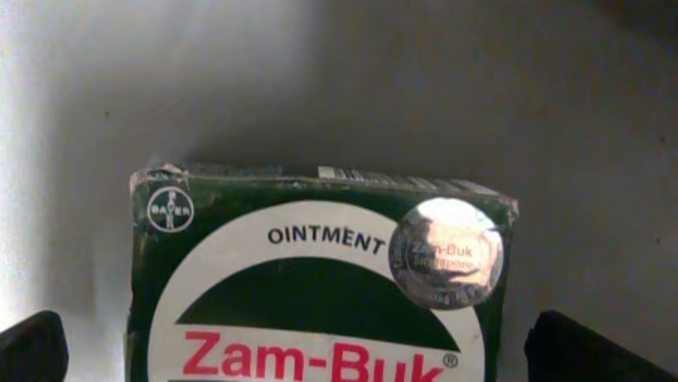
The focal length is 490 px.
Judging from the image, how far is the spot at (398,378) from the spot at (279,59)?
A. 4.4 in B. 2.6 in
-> B
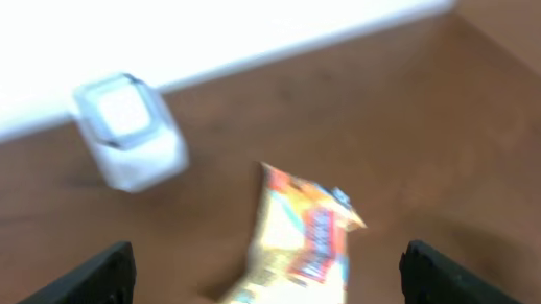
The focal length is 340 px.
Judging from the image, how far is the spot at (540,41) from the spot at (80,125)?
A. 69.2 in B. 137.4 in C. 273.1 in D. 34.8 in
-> D
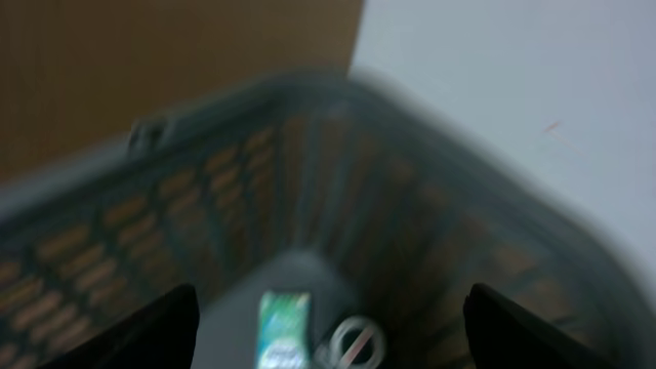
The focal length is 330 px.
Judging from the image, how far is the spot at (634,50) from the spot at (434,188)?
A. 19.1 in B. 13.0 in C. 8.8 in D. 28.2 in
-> B
